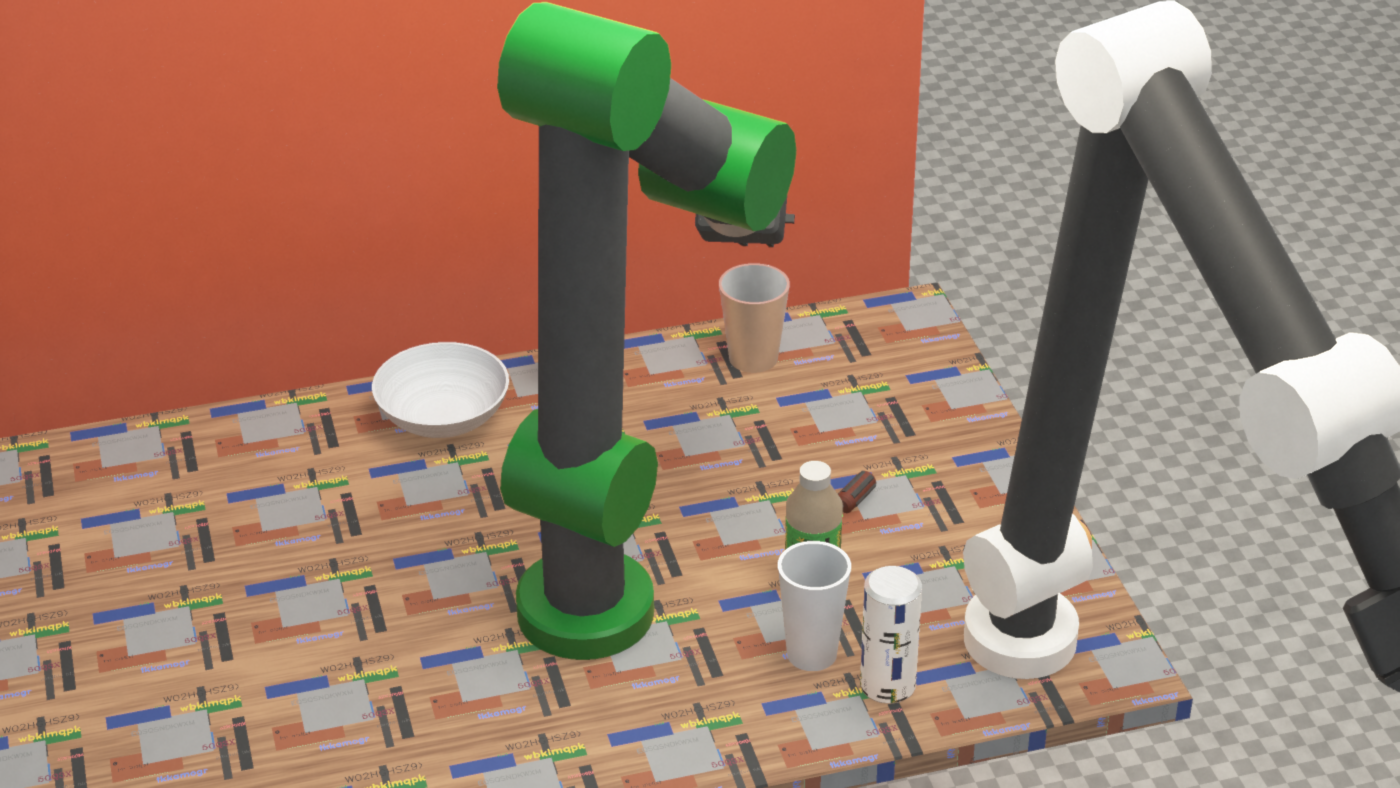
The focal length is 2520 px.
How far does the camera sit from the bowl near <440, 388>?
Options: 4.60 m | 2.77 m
2.77 m
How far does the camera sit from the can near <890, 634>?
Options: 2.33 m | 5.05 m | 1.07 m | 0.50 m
2.33 m
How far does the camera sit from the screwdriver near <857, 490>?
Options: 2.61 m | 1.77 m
2.61 m
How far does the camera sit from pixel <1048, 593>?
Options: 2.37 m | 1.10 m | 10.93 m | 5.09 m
2.37 m
